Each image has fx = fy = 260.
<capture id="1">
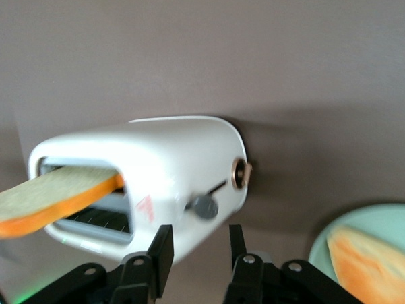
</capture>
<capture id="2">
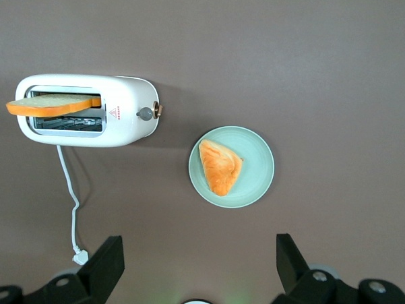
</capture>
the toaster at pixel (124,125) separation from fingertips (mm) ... 355
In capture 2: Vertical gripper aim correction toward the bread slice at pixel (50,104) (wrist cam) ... up
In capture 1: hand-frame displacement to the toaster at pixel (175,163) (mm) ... 28 left, 26 up, 73 forward
